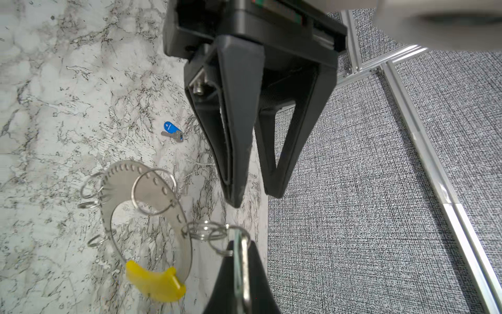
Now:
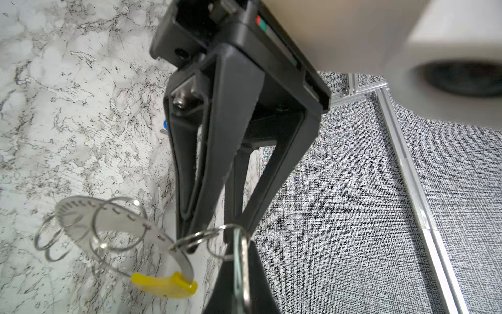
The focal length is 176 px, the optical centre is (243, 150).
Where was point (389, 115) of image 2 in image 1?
[397, 89]
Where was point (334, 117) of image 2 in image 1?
[338, 99]
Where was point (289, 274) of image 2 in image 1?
[305, 262]
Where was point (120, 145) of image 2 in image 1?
[123, 151]
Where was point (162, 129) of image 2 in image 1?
[163, 132]
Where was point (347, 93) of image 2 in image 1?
[350, 71]
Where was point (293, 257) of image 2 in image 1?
[308, 245]
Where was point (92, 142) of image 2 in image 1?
[96, 151]
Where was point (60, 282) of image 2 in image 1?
[79, 284]
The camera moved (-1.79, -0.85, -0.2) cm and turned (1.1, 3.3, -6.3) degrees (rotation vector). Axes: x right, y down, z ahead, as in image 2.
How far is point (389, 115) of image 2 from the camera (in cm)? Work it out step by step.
Match in image 1: (397, 89)
Lens distortion: small
With the camera's turn undone = (397, 89) rotated by (-1.1, -3.3, 6.3) degrees = (384, 111)
Parallax in x = 384 − 389 = -5 px, too small to triangulate
Depth ≈ 61.4 cm
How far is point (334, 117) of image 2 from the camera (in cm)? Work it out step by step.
Match in image 1: (338, 99)
Lens distortion: small
With the camera's turn undone = (338, 99) rotated by (-1.1, -3.3, 6.3) degrees = (330, 114)
Parallax in x = 330 − 334 = -4 px, too small to triangulate
Depth ≈ 74.6 cm
